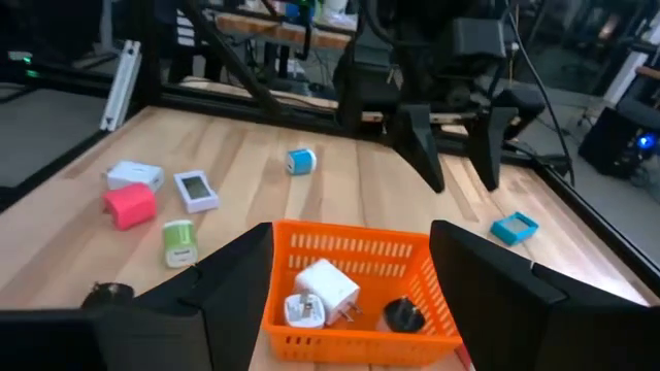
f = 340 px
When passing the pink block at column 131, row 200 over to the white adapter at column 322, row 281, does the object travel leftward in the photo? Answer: no
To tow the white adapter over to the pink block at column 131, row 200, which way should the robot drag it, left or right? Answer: left
